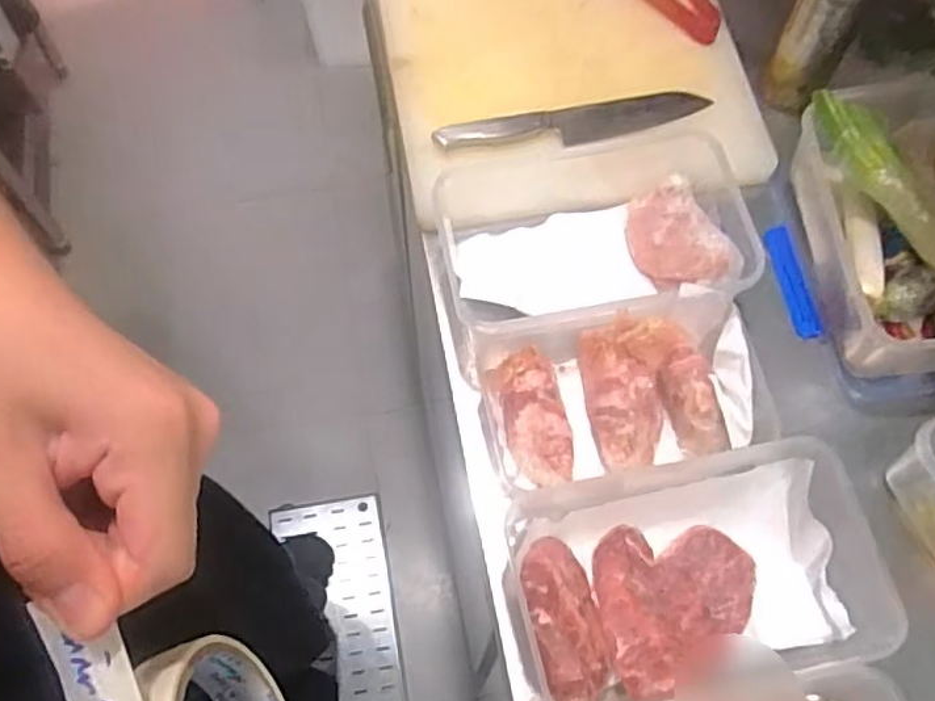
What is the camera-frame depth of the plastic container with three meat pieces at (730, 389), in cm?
61.8
